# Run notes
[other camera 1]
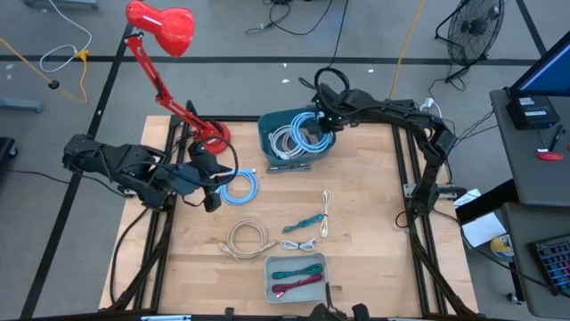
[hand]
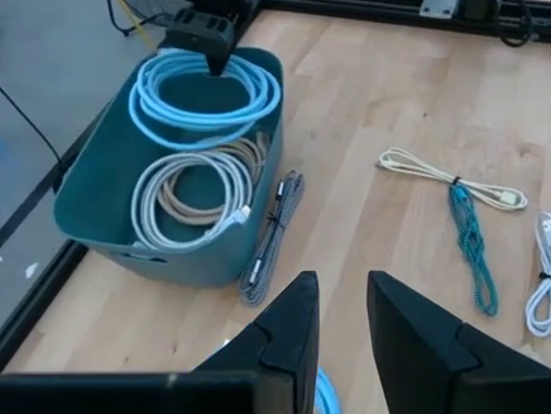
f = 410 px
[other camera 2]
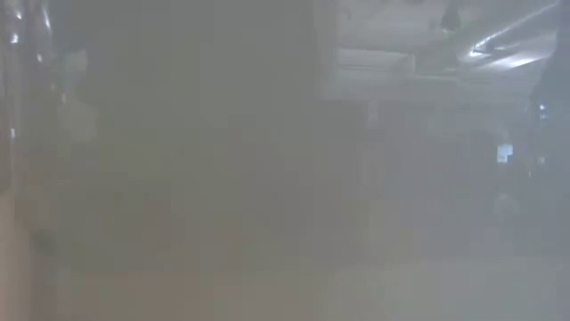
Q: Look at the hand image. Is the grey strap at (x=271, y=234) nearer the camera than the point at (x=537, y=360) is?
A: no
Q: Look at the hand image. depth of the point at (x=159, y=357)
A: Maybe 42.3 cm.
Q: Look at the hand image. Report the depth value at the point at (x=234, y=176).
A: It's about 47.4 cm away.
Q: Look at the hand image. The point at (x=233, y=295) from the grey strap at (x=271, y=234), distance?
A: Looks like 7.9 cm.
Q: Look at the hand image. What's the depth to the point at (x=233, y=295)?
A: I'd estimate 44.6 cm.
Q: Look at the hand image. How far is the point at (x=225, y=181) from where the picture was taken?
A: That's 47.2 cm.
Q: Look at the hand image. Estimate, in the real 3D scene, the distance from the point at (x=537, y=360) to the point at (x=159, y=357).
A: 36.3 cm
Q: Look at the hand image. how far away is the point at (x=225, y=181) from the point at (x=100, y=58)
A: Roughly 215.1 cm.
